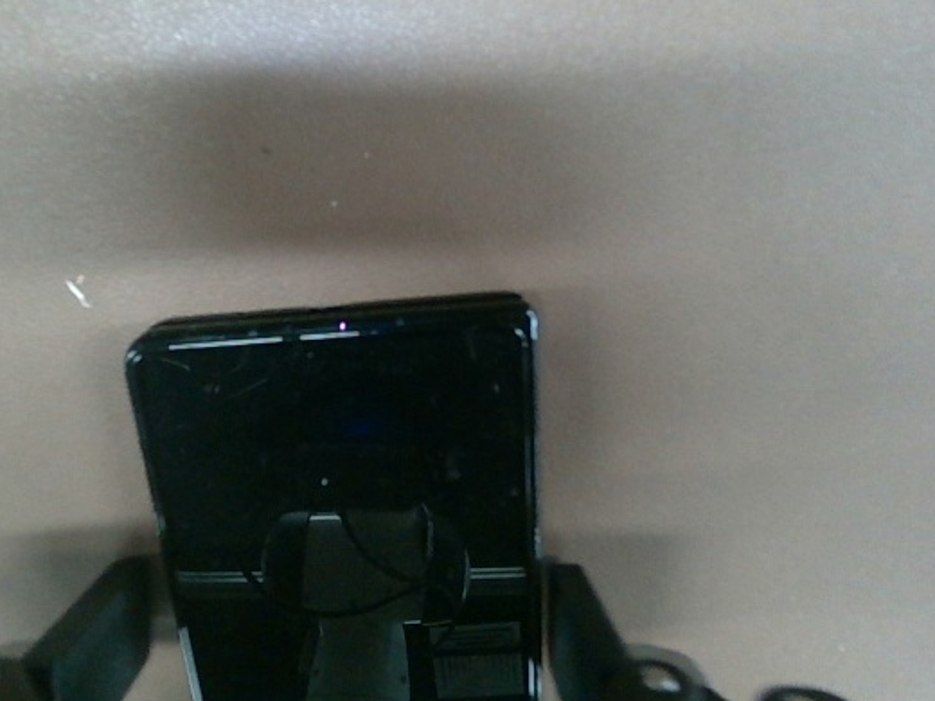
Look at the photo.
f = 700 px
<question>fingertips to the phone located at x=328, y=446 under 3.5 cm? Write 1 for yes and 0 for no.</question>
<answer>0</answer>
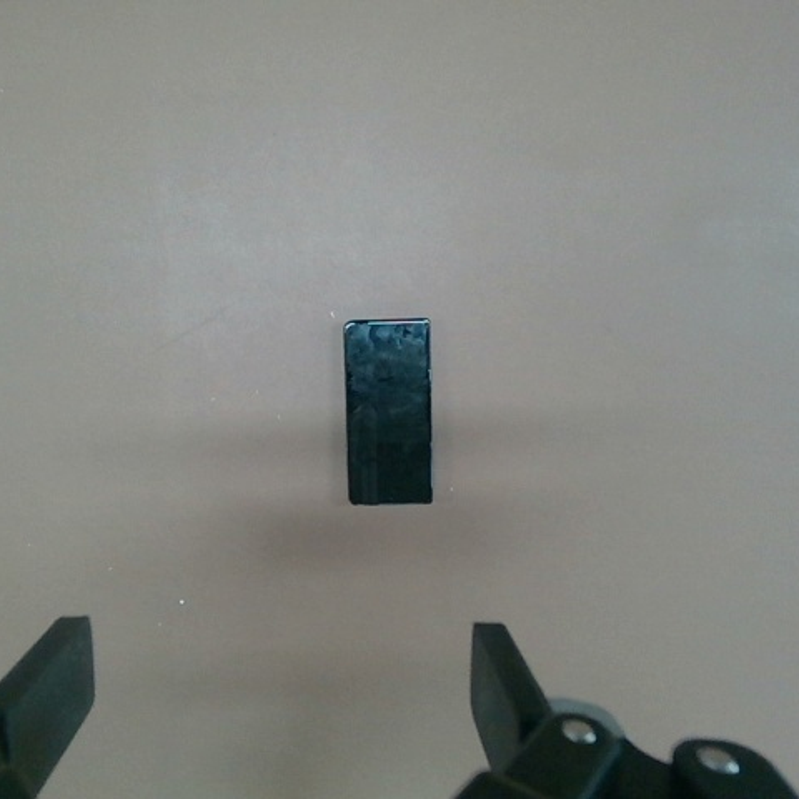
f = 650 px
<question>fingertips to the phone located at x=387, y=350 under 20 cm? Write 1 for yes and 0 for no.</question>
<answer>0</answer>
